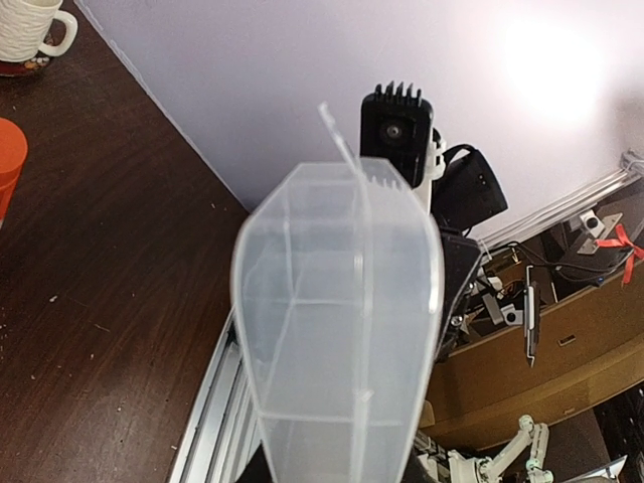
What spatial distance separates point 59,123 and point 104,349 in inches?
10.98

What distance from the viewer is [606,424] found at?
2.52 m

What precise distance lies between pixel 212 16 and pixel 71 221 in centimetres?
41.1

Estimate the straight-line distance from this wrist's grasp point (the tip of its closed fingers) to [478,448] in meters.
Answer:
3.20

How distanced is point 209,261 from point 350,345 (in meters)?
0.43

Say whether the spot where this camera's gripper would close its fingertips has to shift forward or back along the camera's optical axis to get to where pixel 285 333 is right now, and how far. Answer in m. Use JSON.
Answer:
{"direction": "back", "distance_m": 0.030}

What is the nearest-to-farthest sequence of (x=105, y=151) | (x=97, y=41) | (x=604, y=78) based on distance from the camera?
(x=105, y=151) → (x=97, y=41) → (x=604, y=78)

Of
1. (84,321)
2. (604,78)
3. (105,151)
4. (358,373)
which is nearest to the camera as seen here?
(358,373)

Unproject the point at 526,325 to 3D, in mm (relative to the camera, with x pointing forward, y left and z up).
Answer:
(545, -361, -137)

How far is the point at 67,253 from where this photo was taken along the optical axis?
0.27m

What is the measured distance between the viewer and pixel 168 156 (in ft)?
1.53

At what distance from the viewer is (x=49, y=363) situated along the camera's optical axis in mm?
210

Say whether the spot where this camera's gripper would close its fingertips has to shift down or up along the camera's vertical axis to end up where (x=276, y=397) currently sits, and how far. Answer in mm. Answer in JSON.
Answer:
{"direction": "up", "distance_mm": 22}

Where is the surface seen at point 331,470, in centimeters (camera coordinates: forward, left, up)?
(7.3, 0.0, -5.5)

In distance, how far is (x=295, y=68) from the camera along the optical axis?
1.657 feet

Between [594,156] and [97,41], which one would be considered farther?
[594,156]

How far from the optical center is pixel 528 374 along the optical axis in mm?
2219

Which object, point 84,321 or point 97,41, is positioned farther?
point 97,41

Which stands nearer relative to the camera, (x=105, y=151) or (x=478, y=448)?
(x=105, y=151)

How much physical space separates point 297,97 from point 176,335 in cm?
41.7

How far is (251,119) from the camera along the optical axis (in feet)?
1.83

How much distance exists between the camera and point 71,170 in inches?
11.94

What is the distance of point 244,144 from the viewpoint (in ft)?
1.92

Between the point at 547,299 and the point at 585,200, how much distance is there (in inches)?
112.63

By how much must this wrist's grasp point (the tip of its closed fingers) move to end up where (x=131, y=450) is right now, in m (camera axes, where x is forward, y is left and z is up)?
(0.143, 0.184, -0.129)

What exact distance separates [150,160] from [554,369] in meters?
2.78

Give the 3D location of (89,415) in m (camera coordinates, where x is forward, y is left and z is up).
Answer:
(0.220, 0.211, -0.142)
